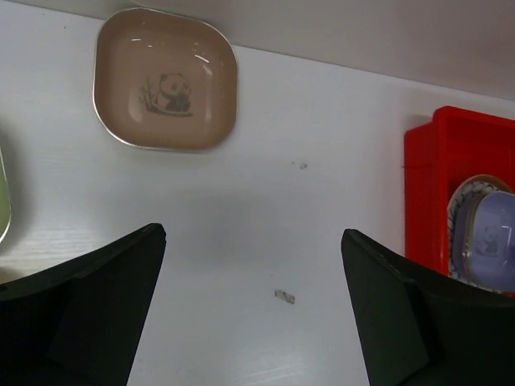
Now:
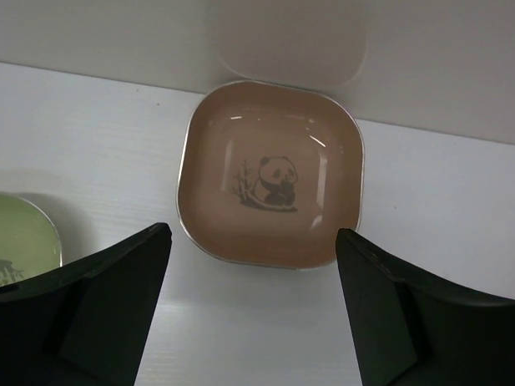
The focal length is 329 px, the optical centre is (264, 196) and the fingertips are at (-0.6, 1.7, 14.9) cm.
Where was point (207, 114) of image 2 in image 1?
[110, 37]
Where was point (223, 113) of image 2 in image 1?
[124, 36]
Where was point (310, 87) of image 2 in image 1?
[192, 14]
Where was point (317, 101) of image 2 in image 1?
[199, 27]
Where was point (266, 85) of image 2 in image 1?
[157, 12]
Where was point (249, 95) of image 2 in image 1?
[144, 21]
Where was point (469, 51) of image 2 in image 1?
out of view
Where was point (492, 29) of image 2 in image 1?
out of view
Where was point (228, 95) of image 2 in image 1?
[126, 20]
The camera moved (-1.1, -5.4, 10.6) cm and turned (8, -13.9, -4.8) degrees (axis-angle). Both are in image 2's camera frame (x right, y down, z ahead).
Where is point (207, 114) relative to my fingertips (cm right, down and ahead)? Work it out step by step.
Match in image 1: (110, 37)
Lens distortion: small, but the point shifts too little to triangulate reliably
Depth: about 26.0 cm
Right of the camera = (x - centre x) * depth / focal length = (207 - 264) * 26.0 / 329 = -4.5 cm
Down from the camera = (y - centre y) * depth / focal length = (114 - 196) * 26.0 / 329 = -6.5 cm
From the fingertips = (right, down, depth) - fingertips = (-4.5, -6.5, 26.0) - (-0.6, 1.7, 14.9) = (-3.9, -8.2, 11.1) cm
Between the fingers? no
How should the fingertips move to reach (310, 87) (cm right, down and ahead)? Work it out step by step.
Match in image 1: (192, 14)
Lens distortion: small
Without the rotation = (192, 14) rotated by (-8, 13.9, 4.8) degrees = (287, 71)
Parallax in x = 287 - 310 = -23 px
Pixels from centre = 287 - 264 = 23 px
Depth = (focal length * move right - pixels from centre * move ahead) / parallax = (329 * (-1.1) - 23 * 10.6) / (-23) = (-361.9 - 243.8) / (-23) = -605.7 / (-23) = 26.3 cm
Right of the camera = (x - centre x) * depth / focal length = (310 - 264) * 26.3 / 329 = 3.7 cm
Down from the camera = (y - centre y) * depth / focal length = (87 - 196) * 26.3 / 329 = -8.7 cm
From the fingertips = (right, down, depth) - fingertips = (3.7, -8.7, 26.3) - (-0.6, 1.7, 14.9) = (4.3, -10.4, 11.4) cm
Between the fingers? no
